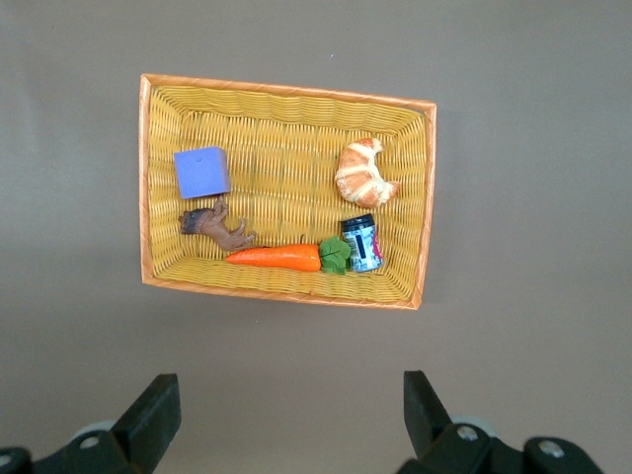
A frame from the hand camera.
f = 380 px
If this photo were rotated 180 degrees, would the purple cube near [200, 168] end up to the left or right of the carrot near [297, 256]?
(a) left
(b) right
(b)
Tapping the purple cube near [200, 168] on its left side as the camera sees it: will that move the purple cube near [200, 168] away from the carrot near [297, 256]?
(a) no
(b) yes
(a)
